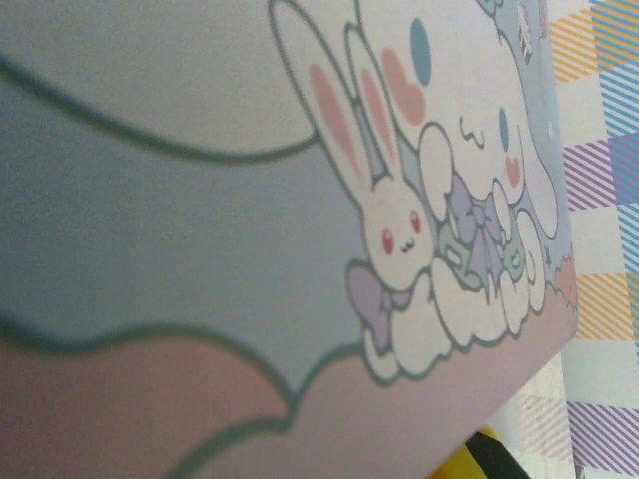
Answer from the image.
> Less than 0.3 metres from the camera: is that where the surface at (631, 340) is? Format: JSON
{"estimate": false}
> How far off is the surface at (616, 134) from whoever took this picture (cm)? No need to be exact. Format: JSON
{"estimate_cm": 50}
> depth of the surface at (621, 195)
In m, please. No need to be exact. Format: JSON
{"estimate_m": 0.50}
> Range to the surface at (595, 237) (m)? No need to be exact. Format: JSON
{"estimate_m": 0.52}
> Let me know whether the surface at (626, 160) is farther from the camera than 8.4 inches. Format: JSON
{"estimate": true}
